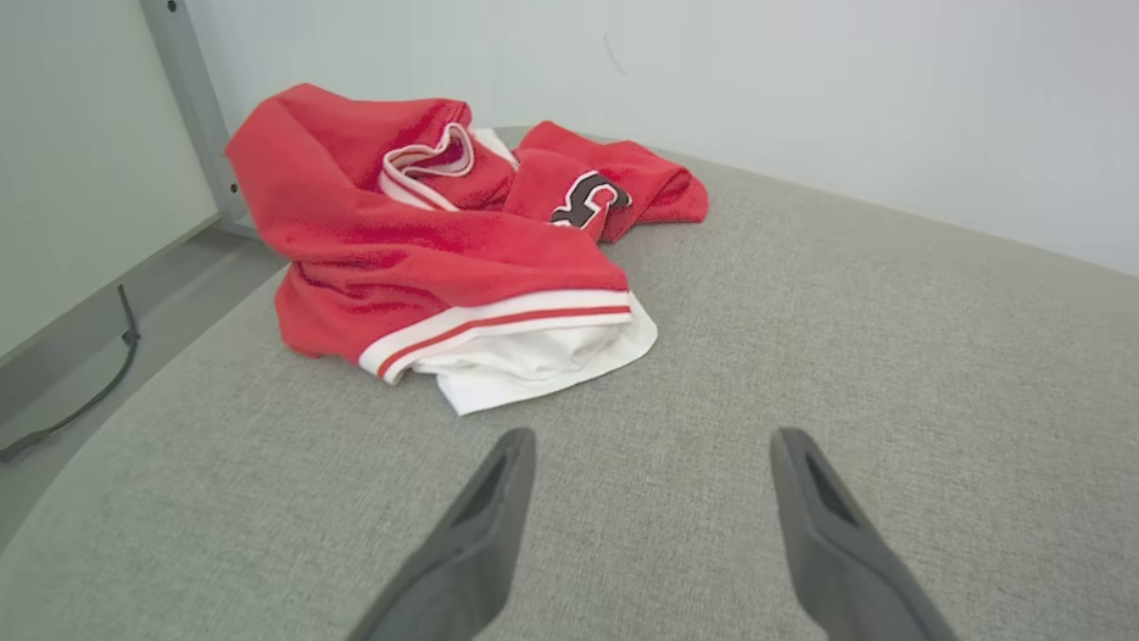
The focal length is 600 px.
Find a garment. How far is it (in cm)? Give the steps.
Pixel: (437, 228)
Edge pixels: (249, 206), (635, 300)
Span in the image = √((635 − 249)² + (300 − 206)²) = 397 px
Actual span ≈ 19.0 cm
Distance = focal length × actual span / span in the image = 600 × 19.0 / 397 = 28.7 cm
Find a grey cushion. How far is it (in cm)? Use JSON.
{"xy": [1131, 460], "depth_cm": 28.6}
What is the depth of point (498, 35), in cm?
62.5
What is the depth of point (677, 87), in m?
0.612
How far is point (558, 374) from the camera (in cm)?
27.4
